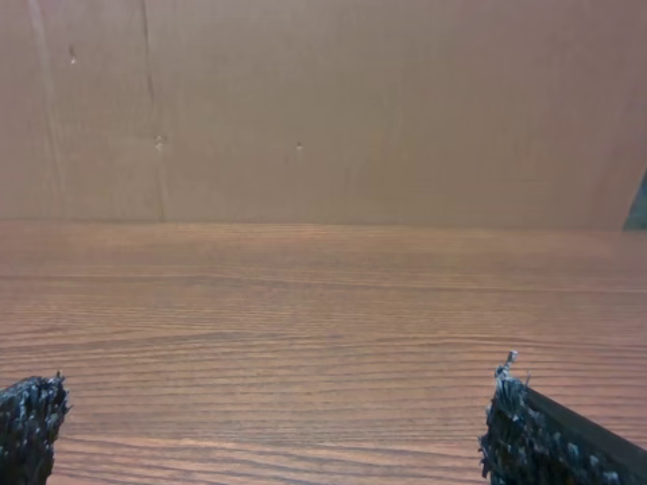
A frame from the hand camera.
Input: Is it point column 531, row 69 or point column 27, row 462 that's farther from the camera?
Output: Point column 531, row 69.
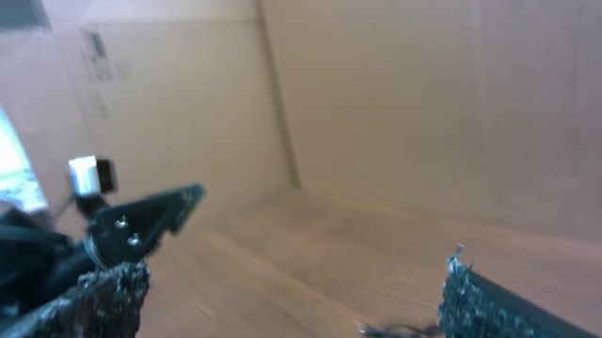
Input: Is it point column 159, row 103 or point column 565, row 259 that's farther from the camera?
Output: Point column 159, row 103.
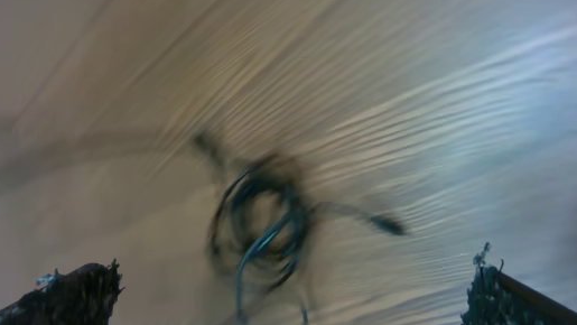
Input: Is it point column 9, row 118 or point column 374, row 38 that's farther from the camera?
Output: Point column 9, row 118.
